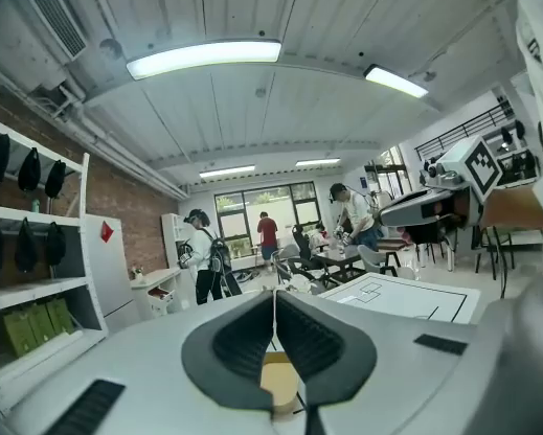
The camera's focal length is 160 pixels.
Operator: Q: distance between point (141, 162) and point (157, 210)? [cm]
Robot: 159.6
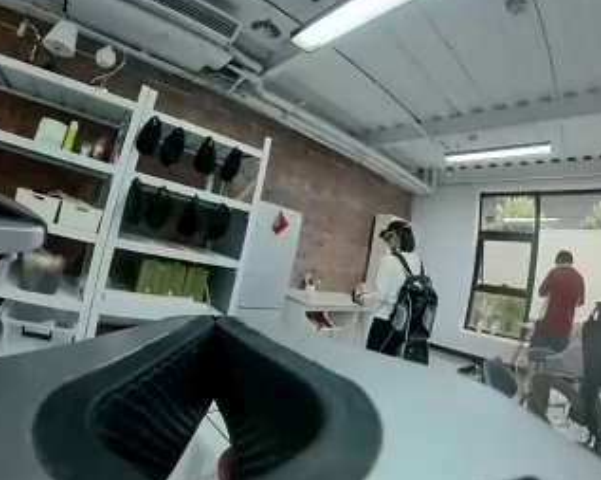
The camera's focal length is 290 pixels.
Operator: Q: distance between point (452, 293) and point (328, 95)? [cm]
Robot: 405.8
